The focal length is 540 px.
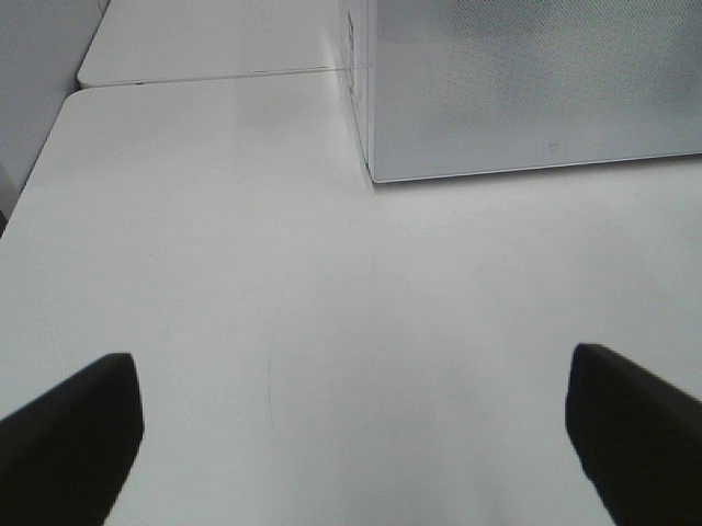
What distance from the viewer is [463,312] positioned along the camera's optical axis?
1.451ft

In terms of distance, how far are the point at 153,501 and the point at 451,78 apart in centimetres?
38.9

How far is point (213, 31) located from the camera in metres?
0.809

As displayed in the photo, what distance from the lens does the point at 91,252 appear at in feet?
1.656

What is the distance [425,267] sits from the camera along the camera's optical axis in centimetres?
47.7

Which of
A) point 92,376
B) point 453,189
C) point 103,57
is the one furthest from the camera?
point 103,57

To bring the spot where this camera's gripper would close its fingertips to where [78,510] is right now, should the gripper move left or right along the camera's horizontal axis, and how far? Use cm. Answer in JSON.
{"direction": "left", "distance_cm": 4.7}

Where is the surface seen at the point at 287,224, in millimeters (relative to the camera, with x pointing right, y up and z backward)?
(-59, 15, -522)

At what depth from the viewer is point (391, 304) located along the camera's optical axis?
450 millimetres

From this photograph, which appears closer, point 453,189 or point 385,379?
point 385,379

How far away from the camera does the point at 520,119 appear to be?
504 mm

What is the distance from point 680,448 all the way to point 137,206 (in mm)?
537

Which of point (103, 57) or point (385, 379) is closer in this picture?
point (385, 379)

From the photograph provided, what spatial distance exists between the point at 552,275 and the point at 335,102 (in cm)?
34.1

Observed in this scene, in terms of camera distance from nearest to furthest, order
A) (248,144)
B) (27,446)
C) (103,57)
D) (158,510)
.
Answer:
(27,446) → (158,510) → (248,144) → (103,57)

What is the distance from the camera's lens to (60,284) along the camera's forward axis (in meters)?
0.479

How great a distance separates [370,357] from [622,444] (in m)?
0.321

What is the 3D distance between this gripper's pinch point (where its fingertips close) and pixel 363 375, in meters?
0.292

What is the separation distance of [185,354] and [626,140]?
1.493 ft

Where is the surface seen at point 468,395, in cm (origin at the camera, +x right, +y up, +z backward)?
(8.6, -11.2, -39.1)

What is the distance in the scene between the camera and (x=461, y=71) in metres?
0.460

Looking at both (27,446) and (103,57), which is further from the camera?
(103,57)

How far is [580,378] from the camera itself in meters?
0.115

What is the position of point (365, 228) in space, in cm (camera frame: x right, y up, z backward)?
(1.6, 1.0, -51.3)

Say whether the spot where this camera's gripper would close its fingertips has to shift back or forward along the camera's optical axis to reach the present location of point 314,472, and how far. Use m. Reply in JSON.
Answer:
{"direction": "forward", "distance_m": 0.235}

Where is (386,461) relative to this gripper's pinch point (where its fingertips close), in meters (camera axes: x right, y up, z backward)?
(0.025, -0.115, -0.239)

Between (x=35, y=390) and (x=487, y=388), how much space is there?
333 millimetres
